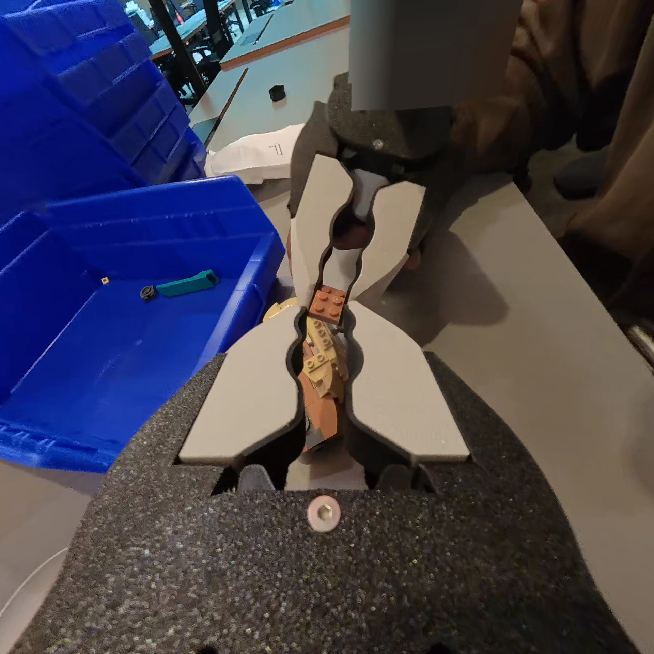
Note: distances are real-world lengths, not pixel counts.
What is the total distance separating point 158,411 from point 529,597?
0.084m

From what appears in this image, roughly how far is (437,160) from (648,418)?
0.185 m

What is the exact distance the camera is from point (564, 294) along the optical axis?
20.3 cm

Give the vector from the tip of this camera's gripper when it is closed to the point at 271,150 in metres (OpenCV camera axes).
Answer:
(-0.085, -0.265, 0.281)

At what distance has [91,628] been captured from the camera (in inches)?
1.49

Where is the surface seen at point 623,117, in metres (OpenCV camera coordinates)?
(0.234, -0.166, 0.217)

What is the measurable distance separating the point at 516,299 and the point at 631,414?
93 millimetres

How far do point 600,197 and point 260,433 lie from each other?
359mm

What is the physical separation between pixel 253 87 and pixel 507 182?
113.1 cm

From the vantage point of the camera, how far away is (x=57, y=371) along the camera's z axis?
0.963ft

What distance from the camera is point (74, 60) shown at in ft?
0.849

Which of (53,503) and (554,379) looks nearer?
(554,379)

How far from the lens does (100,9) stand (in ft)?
0.970

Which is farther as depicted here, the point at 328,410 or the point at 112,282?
the point at 112,282

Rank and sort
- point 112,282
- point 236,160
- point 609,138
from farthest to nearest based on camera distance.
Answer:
1. point 236,160
2. point 112,282
3. point 609,138

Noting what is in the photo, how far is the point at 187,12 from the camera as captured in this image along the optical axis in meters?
4.399

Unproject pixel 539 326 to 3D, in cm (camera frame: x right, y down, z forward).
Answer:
(15.0, 0.0, 19.4)

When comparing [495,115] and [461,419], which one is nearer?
[461,419]

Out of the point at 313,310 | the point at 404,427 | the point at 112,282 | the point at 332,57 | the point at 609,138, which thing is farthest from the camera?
the point at 332,57

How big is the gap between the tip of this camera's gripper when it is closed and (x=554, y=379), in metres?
0.154

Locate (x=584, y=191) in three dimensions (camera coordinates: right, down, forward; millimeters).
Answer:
(351, -185, 375)

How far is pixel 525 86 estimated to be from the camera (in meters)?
0.256

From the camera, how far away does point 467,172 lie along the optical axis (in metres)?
0.298

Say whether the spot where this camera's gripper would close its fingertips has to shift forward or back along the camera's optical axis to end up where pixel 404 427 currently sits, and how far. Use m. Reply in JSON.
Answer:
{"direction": "back", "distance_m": 0.074}

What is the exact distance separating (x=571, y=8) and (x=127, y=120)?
1.438 ft

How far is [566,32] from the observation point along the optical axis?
9.56 inches

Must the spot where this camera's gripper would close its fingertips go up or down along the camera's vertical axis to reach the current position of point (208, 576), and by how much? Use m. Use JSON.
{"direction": "down", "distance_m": 0.048}
